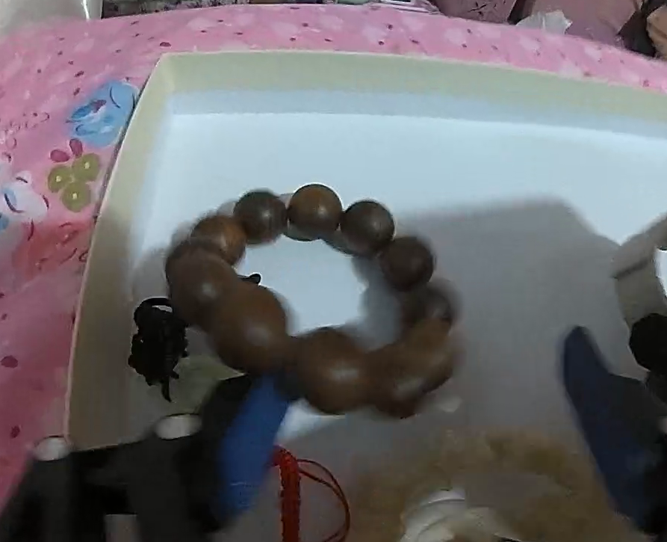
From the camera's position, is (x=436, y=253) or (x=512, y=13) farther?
(x=512, y=13)

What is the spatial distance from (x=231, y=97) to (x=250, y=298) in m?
0.114

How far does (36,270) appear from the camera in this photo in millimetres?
145

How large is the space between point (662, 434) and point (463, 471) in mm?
54

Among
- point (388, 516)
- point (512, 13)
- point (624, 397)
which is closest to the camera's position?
point (624, 397)

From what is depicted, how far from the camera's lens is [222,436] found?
8.4 cm

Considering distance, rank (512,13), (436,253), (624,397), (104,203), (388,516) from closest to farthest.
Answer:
1. (624,397)
2. (388,516)
3. (104,203)
4. (436,253)
5. (512,13)

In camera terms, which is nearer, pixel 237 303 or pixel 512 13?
pixel 237 303

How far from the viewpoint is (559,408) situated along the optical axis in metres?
0.139

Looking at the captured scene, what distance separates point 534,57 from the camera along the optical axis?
25.2cm

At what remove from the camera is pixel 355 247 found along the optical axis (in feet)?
0.516

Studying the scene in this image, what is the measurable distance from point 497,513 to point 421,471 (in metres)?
0.023

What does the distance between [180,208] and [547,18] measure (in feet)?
3.127

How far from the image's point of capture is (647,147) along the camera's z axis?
219 millimetres

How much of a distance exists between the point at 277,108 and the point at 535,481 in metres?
0.178

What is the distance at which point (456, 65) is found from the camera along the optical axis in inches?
7.48

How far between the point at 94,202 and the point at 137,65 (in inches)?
3.28

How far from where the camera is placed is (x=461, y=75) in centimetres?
19.4

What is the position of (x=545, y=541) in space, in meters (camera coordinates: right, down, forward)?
(0.052, 0.075, 0.100)

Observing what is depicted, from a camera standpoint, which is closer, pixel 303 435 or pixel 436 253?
pixel 303 435

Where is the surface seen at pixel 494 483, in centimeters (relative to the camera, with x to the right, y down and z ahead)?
(3.9, 5.6, 10.5)

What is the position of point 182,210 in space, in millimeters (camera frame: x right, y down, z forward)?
(-59, -22, 172)

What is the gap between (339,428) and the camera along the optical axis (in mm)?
134
